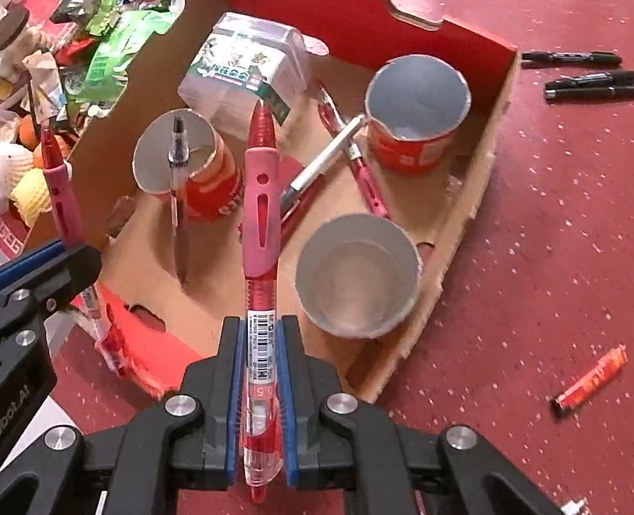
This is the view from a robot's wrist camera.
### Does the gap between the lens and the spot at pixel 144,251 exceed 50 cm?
nope

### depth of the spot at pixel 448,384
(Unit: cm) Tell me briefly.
26.0 cm from the camera.

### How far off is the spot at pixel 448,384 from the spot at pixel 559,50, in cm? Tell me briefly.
I get 31.2 cm.

